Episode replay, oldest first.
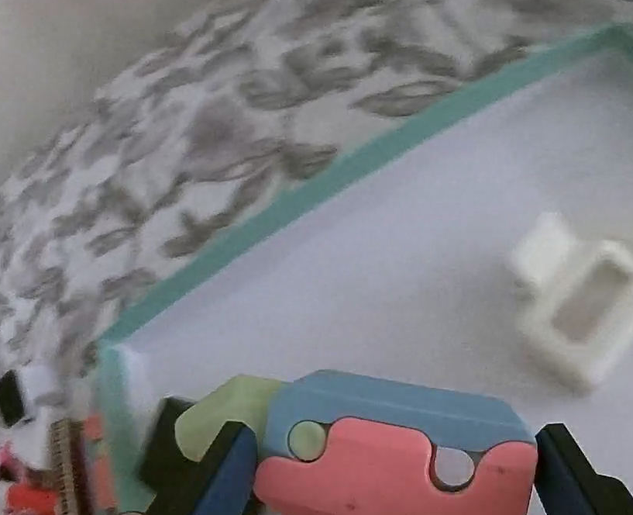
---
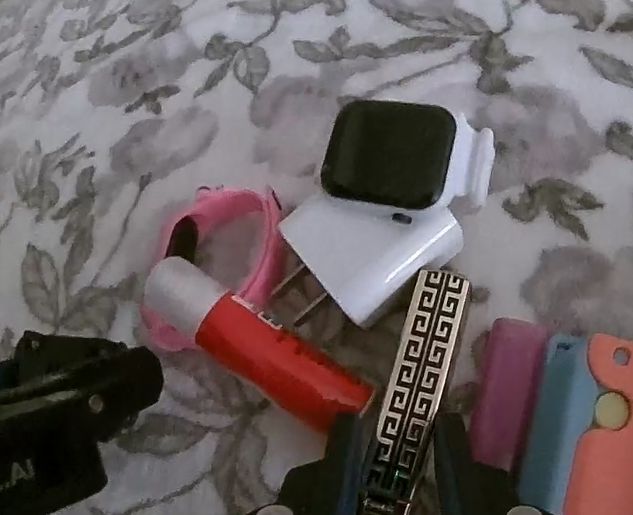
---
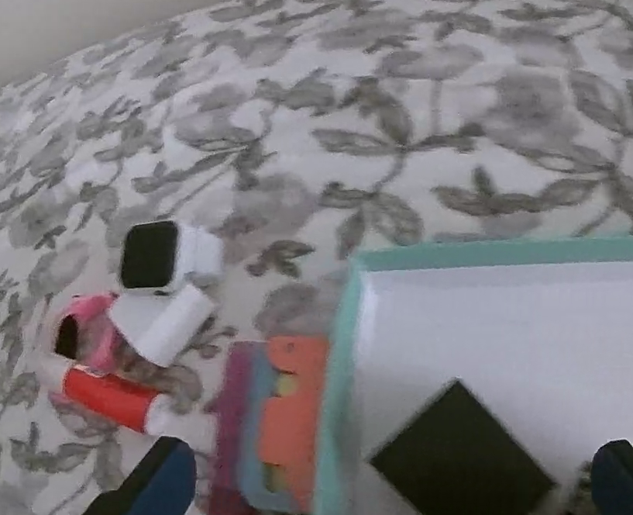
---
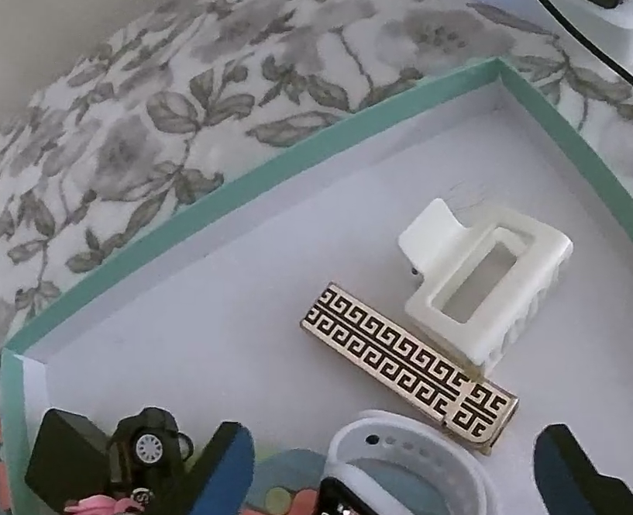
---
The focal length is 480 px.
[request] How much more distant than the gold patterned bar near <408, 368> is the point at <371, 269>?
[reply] roughly 3.9cm
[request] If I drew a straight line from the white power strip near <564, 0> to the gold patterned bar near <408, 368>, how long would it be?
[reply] roughly 19.4cm
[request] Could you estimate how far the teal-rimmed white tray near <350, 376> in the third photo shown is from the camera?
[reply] roughly 17.2cm
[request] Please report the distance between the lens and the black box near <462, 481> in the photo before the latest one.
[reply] roughly 13.0cm
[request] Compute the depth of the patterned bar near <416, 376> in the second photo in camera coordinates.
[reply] roughly 12.1cm
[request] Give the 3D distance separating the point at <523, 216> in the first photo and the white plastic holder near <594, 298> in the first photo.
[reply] roughly 5.0cm
